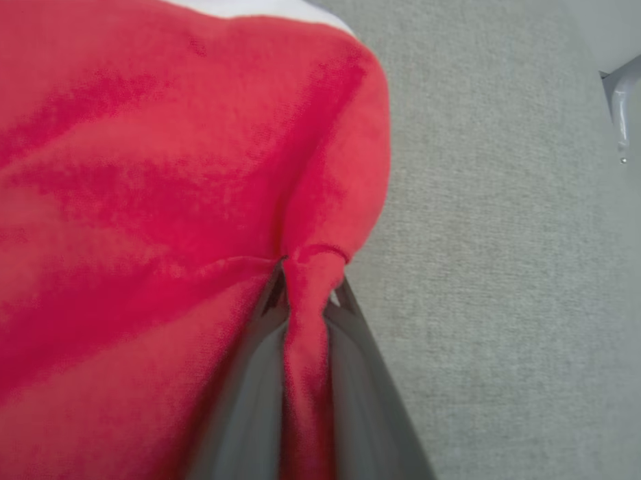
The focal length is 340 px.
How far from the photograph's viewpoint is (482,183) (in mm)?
150

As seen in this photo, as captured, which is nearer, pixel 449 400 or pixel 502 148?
pixel 449 400

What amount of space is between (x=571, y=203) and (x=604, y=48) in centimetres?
63.7

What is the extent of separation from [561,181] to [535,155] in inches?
0.76

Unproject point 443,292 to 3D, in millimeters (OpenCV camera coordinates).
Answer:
(47, 20, 133)

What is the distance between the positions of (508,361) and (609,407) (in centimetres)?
6.8

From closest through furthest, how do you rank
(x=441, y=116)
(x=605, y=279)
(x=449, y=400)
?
(x=449, y=400) → (x=441, y=116) → (x=605, y=279)

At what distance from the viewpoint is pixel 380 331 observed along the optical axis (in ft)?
0.397

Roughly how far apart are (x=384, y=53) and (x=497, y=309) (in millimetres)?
116

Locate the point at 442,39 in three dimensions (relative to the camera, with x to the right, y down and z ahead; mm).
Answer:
(56, -92, 156)

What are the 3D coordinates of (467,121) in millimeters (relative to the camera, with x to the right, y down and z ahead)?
(65, -52, 153)

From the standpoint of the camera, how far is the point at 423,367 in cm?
12.5

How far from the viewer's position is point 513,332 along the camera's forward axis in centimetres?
14.4

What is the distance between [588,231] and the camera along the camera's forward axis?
0.172m

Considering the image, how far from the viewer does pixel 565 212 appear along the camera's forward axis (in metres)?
0.167

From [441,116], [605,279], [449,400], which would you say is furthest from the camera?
[605,279]

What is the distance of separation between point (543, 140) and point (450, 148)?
61mm

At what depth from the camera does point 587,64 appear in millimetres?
202

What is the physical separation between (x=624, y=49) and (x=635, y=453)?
0.707m

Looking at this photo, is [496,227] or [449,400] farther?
[496,227]

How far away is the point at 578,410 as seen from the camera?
0.498ft

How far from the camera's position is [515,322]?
14.5cm
